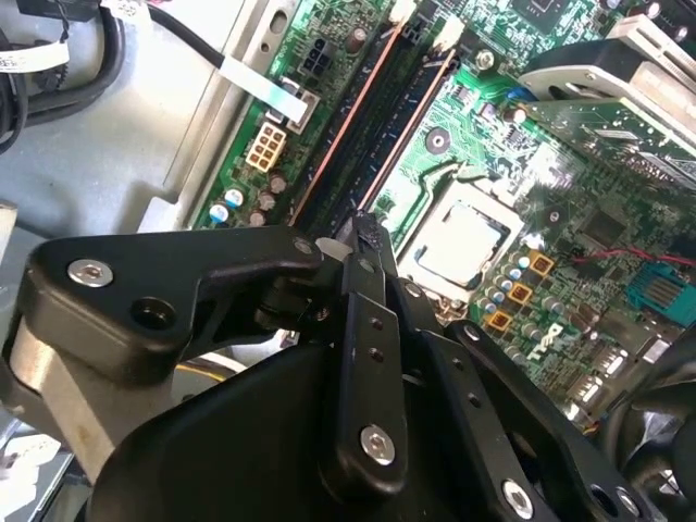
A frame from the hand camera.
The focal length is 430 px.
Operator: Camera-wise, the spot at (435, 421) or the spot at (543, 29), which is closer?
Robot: spot at (435, 421)
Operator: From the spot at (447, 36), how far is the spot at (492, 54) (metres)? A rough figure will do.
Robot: 0.03
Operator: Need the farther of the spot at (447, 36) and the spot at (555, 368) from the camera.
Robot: spot at (555, 368)
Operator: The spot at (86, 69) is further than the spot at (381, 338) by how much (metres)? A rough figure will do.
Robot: 0.09
